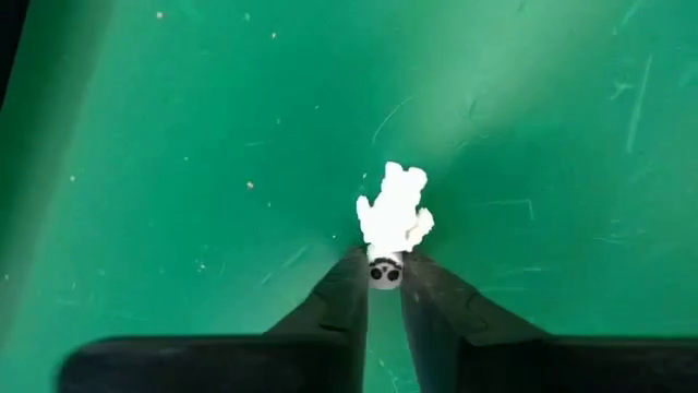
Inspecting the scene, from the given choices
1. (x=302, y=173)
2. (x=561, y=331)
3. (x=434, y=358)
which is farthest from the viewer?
(x=561, y=331)

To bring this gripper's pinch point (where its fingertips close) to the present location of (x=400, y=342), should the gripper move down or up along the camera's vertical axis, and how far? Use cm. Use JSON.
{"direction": "down", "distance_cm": 2.9}

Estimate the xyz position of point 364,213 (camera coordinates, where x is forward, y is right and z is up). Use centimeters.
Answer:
(10.1, 0.4, -0.4)

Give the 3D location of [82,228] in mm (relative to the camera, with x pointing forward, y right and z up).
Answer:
(100, -77, -8)

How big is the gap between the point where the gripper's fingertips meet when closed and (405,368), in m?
0.042

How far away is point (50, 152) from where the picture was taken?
93 mm

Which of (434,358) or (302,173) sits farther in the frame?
(302,173)

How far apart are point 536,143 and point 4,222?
150 mm

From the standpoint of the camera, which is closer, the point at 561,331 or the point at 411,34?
the point at 411,34

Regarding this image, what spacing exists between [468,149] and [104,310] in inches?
4.74

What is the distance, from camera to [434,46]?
8.8cm

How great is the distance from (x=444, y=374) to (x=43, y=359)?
128 mm

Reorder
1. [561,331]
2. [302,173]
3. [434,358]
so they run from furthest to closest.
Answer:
[561,331], [302,173], [434,358]

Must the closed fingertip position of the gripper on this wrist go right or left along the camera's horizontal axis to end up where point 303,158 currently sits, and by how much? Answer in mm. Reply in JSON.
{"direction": "left", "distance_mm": 23}

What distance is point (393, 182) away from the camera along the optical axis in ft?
0.322

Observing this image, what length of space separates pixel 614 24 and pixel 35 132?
0.151 m

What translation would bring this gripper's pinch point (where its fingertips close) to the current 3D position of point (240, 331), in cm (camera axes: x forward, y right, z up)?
(0.5, -4.6, -2.4)

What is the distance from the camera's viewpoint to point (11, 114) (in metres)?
0.089

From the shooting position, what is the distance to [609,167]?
0.101 meters

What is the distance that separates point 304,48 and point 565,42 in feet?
0.218

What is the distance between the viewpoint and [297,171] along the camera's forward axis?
0.097m

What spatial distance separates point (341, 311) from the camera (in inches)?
2.58

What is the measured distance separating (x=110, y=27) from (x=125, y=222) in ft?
0.166

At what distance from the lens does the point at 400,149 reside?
9.7 cm

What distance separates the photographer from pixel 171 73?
8.8 centimetres

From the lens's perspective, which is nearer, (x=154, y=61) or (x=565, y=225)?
(x=154, y=61)

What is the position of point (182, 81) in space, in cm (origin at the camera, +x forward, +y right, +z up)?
(8.8, -4.3, 3.0)
